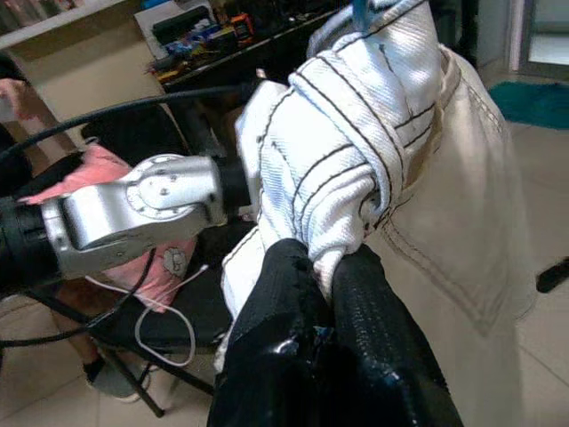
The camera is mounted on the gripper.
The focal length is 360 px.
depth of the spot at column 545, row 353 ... 0.852 m.
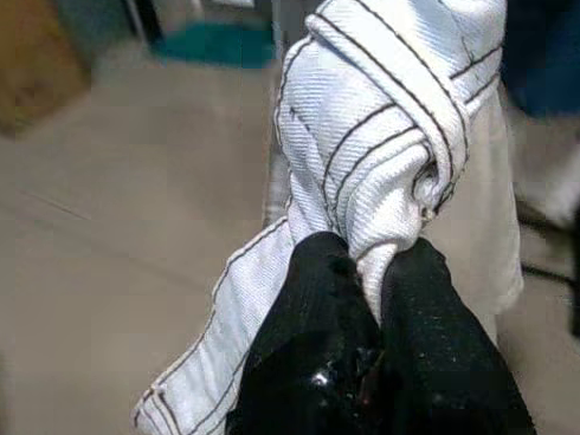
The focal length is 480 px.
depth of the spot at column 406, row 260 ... 0.075 m.
